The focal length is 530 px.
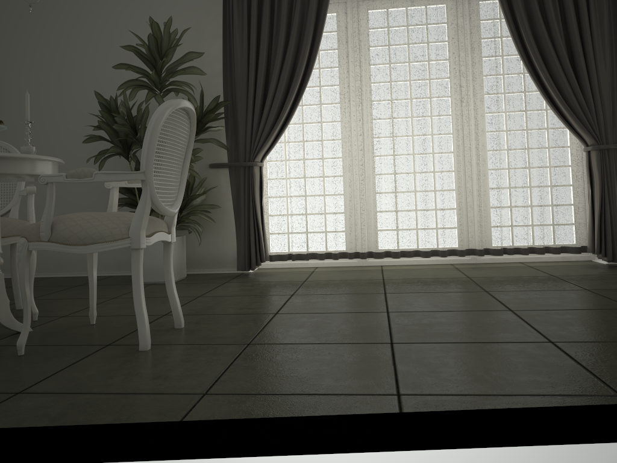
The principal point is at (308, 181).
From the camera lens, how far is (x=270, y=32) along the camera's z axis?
463 cm

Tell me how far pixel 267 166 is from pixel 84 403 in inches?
126

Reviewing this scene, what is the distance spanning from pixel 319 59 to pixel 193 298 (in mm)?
2331

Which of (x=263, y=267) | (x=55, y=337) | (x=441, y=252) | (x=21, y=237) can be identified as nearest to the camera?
(x=21, y=237)

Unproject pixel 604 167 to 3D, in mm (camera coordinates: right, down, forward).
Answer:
(2259, -101, 4058)

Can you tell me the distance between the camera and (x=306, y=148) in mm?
4620

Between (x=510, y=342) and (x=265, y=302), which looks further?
(x=265, y=302)

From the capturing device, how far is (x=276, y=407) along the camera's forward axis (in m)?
1.49

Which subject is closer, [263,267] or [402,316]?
[402,316]

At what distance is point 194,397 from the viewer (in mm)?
1599

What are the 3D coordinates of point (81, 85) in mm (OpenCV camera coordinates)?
(-2120, -890, 4971)

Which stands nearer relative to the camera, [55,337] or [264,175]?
[55,337]

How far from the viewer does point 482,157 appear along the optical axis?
4494 millimetres

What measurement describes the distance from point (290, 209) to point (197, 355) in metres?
2.66

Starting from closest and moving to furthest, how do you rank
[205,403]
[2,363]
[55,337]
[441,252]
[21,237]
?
[205,403]
[2,363]
[21,237]
[55,337]
[441,252]

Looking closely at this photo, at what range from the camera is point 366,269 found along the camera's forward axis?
4599mm

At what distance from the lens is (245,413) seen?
1458 millimetres

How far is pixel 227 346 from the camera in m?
2.18

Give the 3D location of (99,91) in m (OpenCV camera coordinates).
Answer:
(-1.94, -0.83, 4.95)

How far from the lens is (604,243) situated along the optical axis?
4.04m

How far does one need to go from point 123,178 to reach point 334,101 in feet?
8.88

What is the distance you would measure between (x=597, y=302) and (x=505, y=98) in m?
2.14

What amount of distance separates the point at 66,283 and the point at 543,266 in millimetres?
3926
